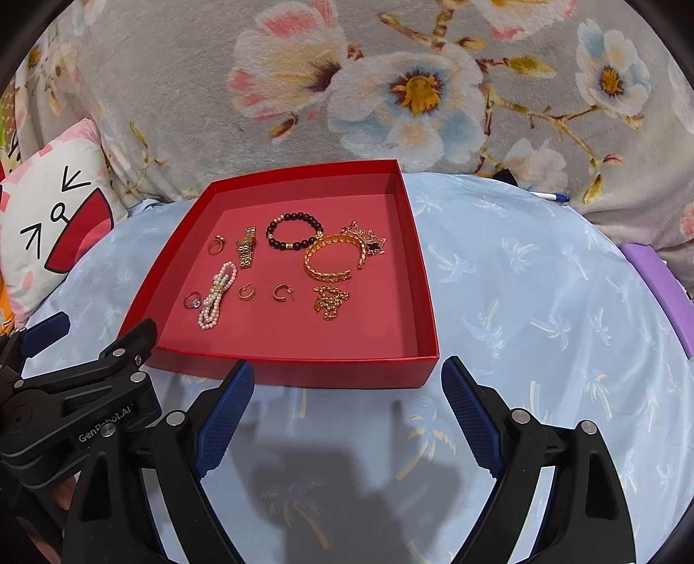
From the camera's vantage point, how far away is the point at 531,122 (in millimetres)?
258

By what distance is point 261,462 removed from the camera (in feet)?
0.458

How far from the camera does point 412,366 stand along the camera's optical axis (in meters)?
0.141

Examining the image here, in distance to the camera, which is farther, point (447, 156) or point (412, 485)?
point (447, 156)

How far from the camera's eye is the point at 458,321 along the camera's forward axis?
0.680 ft

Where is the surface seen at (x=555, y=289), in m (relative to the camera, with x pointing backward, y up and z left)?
(-0.223, 0.003, -0.219)

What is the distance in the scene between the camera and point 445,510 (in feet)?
0.365

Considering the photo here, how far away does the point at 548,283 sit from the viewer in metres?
0.226

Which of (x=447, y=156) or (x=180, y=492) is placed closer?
(x=180, y=492)

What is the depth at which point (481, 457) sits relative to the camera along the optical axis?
0.211 feet

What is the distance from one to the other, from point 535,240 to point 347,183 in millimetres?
236

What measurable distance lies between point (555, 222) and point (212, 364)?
397 millimetres

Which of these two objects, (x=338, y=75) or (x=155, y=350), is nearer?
(x=155, y=350)

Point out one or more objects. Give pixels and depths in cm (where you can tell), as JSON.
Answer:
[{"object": "gold chain", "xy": [330, 300]}, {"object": "gold watch", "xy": [246, 248], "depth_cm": 26.2}, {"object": "pen", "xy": [551, 196], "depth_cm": 33.2}, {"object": "gold bangle", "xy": [334, 256]}, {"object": "dark bead bracelet", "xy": [295, 231]}, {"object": "pearl strand", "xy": [217, 296]}]

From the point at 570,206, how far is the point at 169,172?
2.387 feet

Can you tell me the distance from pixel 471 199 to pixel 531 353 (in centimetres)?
20.9

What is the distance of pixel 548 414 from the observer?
143mm

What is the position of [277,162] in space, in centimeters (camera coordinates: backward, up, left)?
(-39.0, 21.0, 11.7)
